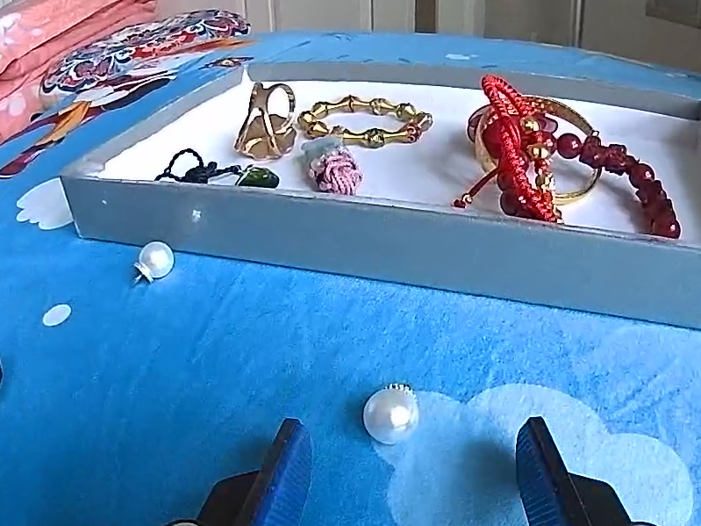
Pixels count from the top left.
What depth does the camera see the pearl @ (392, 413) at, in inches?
about 5.1 in
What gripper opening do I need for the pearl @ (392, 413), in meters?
about 0.014 m
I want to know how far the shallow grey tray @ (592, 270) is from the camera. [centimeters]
about 15.7 cm
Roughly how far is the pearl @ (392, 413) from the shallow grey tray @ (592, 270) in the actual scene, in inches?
about 3.0 in
